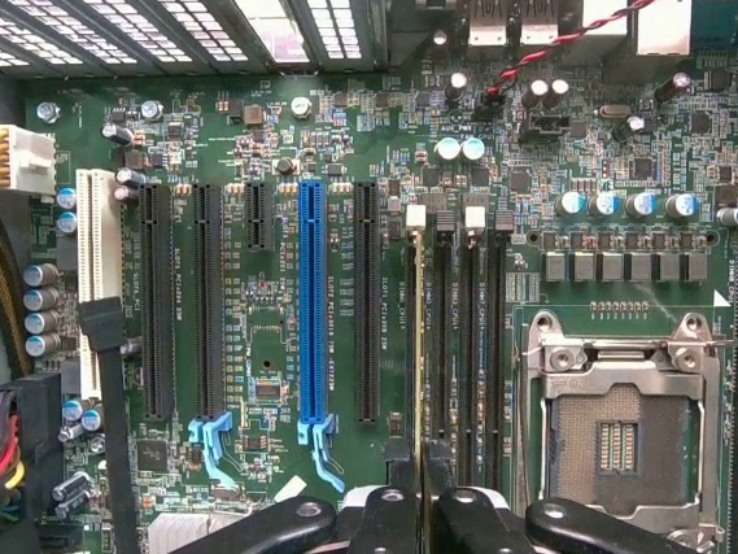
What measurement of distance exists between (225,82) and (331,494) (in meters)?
0.166

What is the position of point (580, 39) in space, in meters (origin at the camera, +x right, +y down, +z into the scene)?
(0.070, -0.078, 0.164)

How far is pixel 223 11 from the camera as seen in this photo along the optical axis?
14.6 centimetres

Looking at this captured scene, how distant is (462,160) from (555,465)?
121 mm

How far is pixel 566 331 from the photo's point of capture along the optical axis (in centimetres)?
19.2

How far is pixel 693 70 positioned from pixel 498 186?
0.276 ft

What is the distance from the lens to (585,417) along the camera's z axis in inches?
7.50

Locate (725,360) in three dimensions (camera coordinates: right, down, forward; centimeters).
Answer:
(13.5, 3.2, 18.8)

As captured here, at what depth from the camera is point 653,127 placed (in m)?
0.185

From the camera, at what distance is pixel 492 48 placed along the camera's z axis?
176mm

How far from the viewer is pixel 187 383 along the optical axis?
20.4 centimetres

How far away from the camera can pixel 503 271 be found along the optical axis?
0.190 metres

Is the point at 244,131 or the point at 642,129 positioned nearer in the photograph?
the point at 642,129

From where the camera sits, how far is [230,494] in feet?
0.674

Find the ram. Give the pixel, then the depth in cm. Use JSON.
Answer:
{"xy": [420, 341], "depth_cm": 19.2}

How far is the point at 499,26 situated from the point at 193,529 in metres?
0.218
